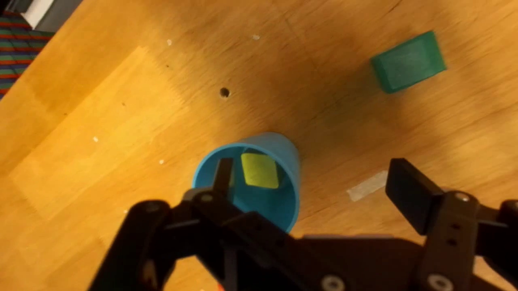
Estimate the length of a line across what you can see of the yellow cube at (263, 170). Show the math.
Actual span ≈ 3.1 cm
Endpoints: (243, 170), (277, 170)
Apparent span = 277 - 243 = 34 px
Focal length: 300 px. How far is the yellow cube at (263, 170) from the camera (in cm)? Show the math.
Distance from the camera = focal length · actual span / apparent span = 300 · 3.1 / 34 = 27.4 cm
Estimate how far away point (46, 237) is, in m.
0.387
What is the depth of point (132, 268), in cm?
8.0
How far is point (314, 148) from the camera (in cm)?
26.4
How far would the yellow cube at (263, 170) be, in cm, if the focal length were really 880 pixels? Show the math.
Distance from the camera = focal length · actual span / apparent span = 880 · 3.1 / 34 = 80.2 cm
